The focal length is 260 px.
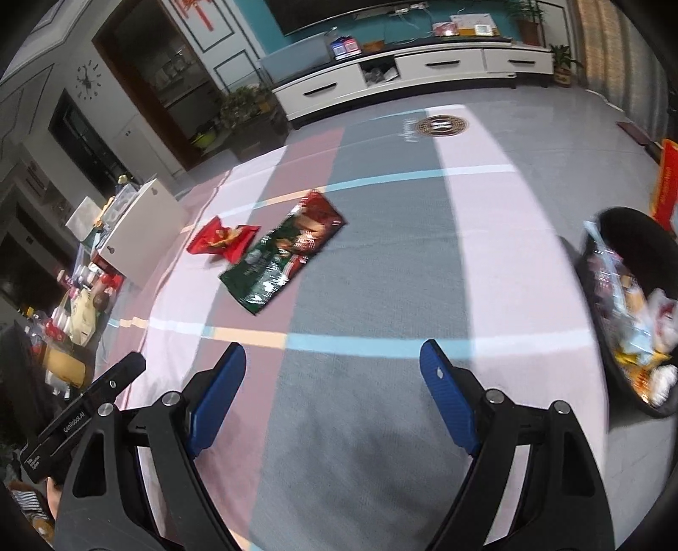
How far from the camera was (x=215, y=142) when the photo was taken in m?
2.556

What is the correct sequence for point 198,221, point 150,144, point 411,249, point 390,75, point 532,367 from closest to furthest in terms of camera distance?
point 532,367 → point 411,249 → point 198,221 → point 390,75 → point 150,144

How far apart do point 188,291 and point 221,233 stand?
0.096 metres

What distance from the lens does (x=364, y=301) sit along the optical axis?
0.221m

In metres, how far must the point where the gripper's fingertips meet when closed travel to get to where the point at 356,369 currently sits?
0.071

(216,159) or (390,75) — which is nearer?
(390,75)

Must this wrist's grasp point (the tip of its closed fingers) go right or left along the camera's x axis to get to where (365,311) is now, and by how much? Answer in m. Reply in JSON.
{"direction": "right", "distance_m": 0.023}

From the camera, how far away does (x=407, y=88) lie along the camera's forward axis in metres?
1.355

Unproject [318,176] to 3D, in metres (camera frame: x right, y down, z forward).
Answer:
(-0.025, -0.144, 0.362)

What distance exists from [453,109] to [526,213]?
0.918 feet

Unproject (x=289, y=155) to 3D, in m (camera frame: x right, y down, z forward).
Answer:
(-0.087, -0.226, 0.449)

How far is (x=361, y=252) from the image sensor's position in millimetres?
252

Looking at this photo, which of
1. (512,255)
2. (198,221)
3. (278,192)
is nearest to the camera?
(512,255)

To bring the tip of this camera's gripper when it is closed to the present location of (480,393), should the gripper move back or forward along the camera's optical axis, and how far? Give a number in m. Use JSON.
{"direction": "back", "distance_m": 0.053}

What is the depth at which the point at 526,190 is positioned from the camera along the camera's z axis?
0.708ft

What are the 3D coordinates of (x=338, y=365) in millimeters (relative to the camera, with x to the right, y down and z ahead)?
(2, 70, 197)

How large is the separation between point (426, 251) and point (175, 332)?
1.040ft

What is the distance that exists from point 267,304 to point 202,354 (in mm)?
98

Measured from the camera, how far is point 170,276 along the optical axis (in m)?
0.375

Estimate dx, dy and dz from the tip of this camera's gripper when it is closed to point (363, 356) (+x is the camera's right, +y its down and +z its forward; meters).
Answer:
(0.020, 0.025, 0.064)

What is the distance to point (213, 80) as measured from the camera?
1526 mm

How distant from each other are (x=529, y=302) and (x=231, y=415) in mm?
271

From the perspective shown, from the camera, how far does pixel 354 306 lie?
0.221 meters

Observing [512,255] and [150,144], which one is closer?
[512,255]

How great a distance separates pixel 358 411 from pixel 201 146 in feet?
10.850

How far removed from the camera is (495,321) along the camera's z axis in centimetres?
16.7

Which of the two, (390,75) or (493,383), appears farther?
(390,75)
